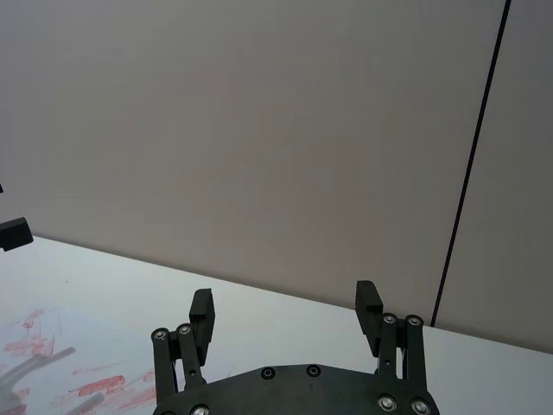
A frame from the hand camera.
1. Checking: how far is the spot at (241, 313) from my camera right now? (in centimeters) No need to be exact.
46
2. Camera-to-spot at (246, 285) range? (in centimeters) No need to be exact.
53
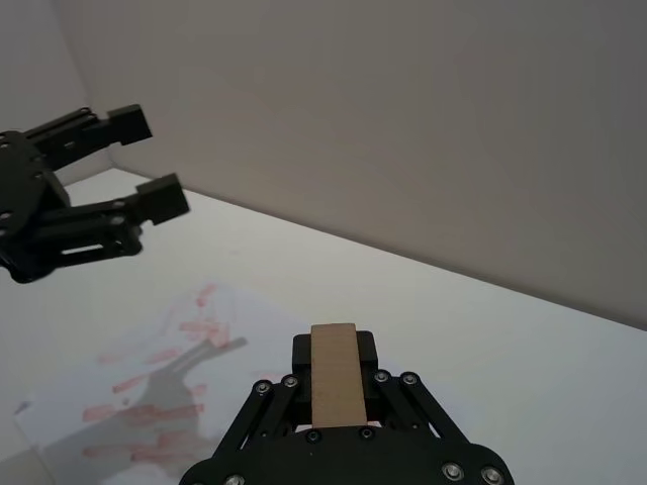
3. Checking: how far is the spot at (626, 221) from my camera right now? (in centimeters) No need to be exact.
32
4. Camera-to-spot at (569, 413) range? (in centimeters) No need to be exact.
29
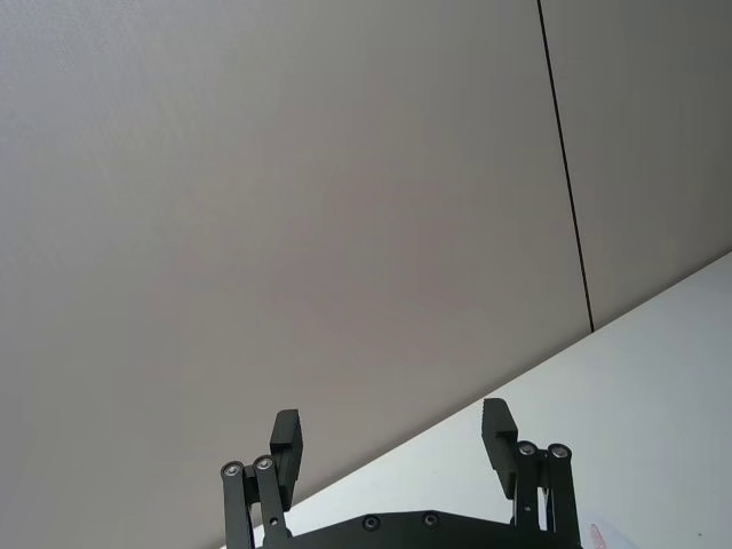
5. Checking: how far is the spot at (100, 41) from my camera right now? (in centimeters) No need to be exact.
31
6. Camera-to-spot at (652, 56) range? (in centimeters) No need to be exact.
55
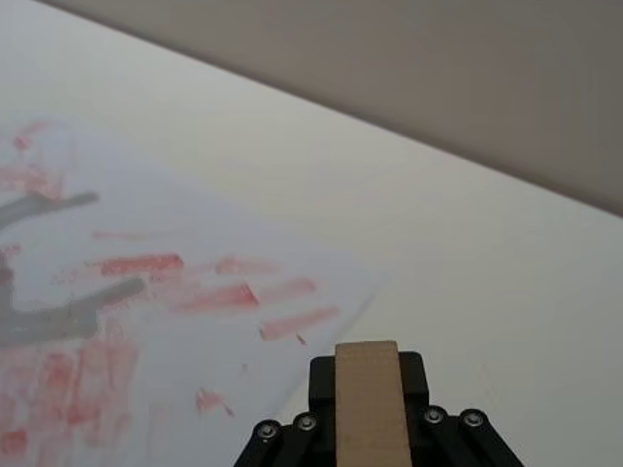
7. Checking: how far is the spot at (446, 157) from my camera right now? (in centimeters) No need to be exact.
42
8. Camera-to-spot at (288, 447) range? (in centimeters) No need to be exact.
13
